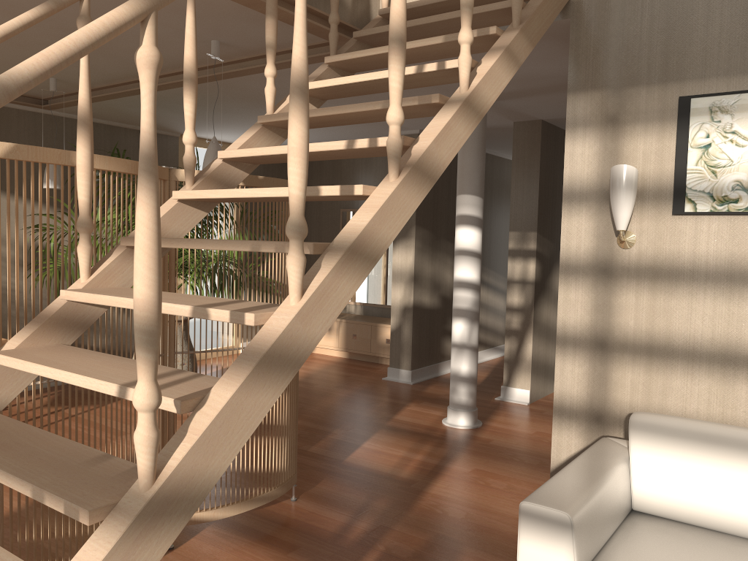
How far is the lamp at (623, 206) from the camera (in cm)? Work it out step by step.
Endpoints: (624, 164), (621, 248)
Physical size ≈ 36.2 cm
Apparent size = √((624 - 621)² + (248 - 164)²) = 84 px
Focal length ≈ 650 px
Distance = focal length × physical size / apparent size = 650 × 36.2 / 84 = 280.1 cm
